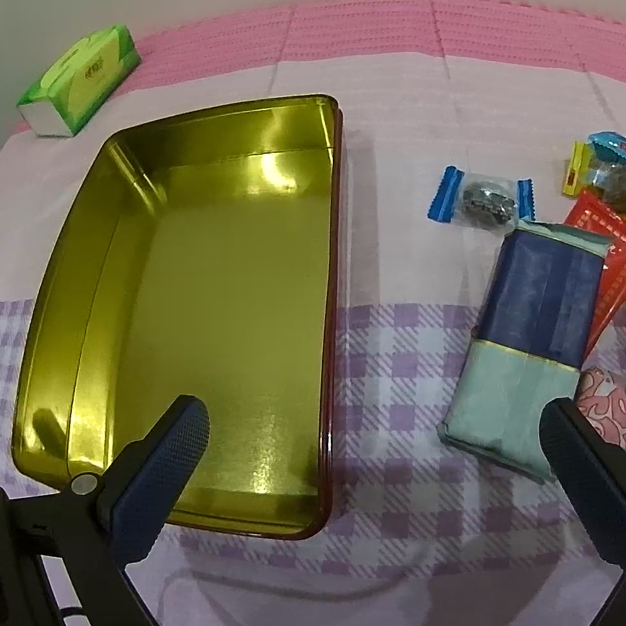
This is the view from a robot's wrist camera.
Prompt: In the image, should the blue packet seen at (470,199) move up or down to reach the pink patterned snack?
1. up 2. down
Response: 2

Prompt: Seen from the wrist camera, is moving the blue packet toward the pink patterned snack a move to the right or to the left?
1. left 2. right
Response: 2

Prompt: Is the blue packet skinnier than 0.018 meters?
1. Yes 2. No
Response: 2

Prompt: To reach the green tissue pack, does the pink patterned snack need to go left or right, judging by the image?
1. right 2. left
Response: 2

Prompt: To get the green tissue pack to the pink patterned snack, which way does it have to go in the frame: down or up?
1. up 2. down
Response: 2

